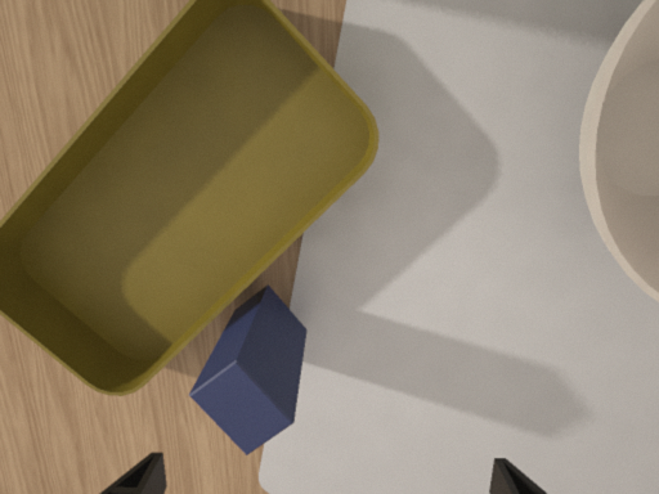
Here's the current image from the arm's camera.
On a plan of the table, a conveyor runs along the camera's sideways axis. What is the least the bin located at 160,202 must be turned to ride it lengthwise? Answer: roughly 44°
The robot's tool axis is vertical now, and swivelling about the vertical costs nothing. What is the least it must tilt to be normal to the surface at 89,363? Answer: roughly 90°
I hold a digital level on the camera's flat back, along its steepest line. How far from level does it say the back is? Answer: roughly 15°
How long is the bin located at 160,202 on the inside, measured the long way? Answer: roughly 203 millimeters
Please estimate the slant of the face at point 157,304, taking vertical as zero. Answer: roughly 90°
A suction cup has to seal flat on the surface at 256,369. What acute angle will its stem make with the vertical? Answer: roughly 90°
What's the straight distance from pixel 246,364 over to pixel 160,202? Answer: roughly 119 millimeters
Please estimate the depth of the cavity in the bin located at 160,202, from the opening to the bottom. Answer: roughly 36 millimeters
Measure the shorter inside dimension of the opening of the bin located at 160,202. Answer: roughly 104 millimeters
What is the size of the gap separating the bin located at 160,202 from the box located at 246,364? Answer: roughly 9 millimeters
